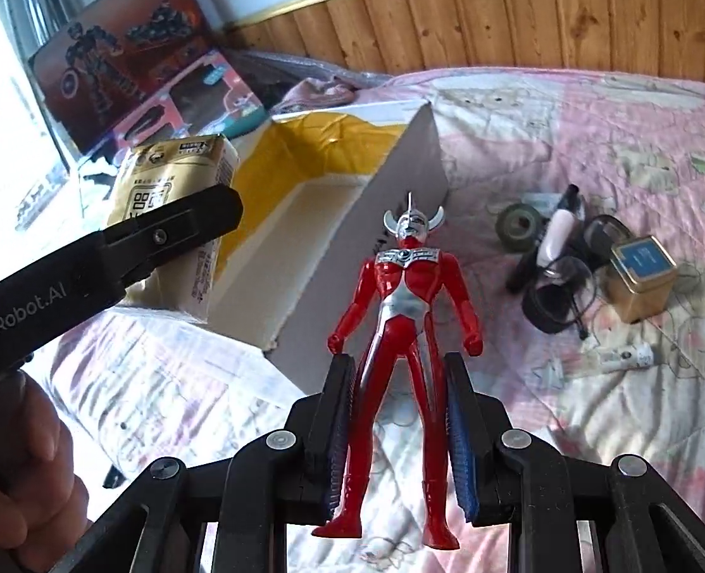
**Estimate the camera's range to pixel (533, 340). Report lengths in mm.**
294 millimetres

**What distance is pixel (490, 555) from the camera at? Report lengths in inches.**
7.9 inches

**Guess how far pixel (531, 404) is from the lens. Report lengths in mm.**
260 millimetres

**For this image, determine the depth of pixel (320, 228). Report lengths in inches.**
18.9 inches

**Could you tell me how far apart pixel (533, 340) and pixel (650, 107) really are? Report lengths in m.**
0.476 metres

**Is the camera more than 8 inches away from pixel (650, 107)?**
Yes

